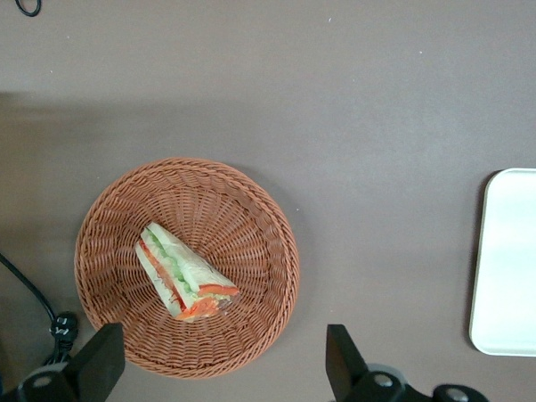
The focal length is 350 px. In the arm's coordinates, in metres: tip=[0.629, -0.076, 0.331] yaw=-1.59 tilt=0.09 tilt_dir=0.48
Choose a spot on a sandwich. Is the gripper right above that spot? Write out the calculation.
Sandwich: pixel (182, 283)
Spot straight below the gripper: (252, 236)
Offset right in the picture ≈ -0.073 m
Offset up in the picture ≈ -0.038 m
Picture right, in the arm's axes = (cos(yaw), sin(yaw)) = (cos(-1.59), sin(-1.59)) = (-0.019, -1.000)
Picture up, in the arm's axes = (-sin(yaw), cos(yaw)) = (1.000, -0.019)
Move = offset right * picture right + offset up * picture up = -0.073 * (-0.019, -1.000) + (-0.038) * (1.000, -0.019) = (-0.037, 0.074) m
Goal = tip + move = (0.629, -0.076) + (-0.037, 0.074) = (0.592, -0.002) m
Length of the move = sqrt((-0.037)^2 + 0.074^2) = 0.083 m
Lined up (within 0.02 m)? 0.083 >= 0.02, so no
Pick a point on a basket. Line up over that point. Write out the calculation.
Basket: pixel (243, 224)
Spot straight below the gripper: (252, 236)
Offset right in the picture ≈ -0.012 m
Offset up in the picture ≈ 0.017 m
Picture right, in the arm's axes = (cos(yaw), sin(yaw)) = (cos(-1.59), sin(-1.59)) = (-0.019, -1.000)
Picture up, in the arm's axes = (-sin(yaw), cos(yaw)) = (1.000, -0.019)
Move = offset right * picture right + offset up * picture up = -0.012 * (-0.019, -1.000) + 0.017 * (1.000, -0.019) = (0.017, 0.012) m
Goal = tip + move = (0.629, -0.076) + (0.017, 0.012) = (0.646, -0.064) m
Length of the move = sqrt(0.017^2 + 0.012^2) = 0.021 m
Lined up before moving (within 0.02 m)? 0.021 >= 0.02, so no
